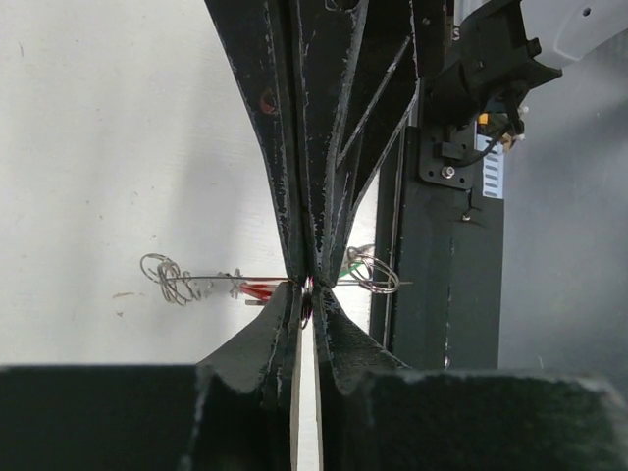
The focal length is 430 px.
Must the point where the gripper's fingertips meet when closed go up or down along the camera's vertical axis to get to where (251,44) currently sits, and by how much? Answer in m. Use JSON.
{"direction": "up", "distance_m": 0.068}

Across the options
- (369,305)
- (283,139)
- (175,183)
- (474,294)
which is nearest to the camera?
(283,139)

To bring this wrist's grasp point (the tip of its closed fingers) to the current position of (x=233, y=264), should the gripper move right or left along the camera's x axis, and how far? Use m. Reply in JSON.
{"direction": "left", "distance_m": 0.073}

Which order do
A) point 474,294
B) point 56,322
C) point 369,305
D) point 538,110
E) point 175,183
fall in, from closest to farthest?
point 56,322, point 175,183, point 369,305, point 474,294, point 538,110

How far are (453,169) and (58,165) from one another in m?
0.39

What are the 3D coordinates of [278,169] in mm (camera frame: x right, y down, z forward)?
(-10, -18, 119)

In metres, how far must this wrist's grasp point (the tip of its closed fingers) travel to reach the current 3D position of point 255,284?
0.25

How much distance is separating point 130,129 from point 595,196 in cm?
55.5

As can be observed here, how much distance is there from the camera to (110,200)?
373mm

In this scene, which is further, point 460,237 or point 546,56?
point 460,237

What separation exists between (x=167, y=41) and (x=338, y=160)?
0.36 metres

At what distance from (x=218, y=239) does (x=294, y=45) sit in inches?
12.12

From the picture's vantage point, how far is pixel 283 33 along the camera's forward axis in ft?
0.34

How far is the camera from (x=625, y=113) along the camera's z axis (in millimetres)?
584

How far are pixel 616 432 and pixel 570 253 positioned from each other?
22.45 inches

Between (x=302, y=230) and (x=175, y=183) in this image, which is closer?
(x=302, y=230)

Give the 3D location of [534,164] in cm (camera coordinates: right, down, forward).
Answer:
(27.0, -8.7, 52.3)

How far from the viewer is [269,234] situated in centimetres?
41.1

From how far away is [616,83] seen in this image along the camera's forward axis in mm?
587

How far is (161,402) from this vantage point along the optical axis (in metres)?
0.03

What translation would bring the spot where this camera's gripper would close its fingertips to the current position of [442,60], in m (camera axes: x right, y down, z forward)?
(0.048, -0.082, 0.003)

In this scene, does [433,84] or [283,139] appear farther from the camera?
[433,84]

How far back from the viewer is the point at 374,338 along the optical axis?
432mm

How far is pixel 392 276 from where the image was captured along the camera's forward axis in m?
0.45

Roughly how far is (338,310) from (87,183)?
334mm

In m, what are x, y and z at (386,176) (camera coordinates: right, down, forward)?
(0.078, -0.064, 0.462)

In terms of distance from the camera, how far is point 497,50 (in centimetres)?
38.0
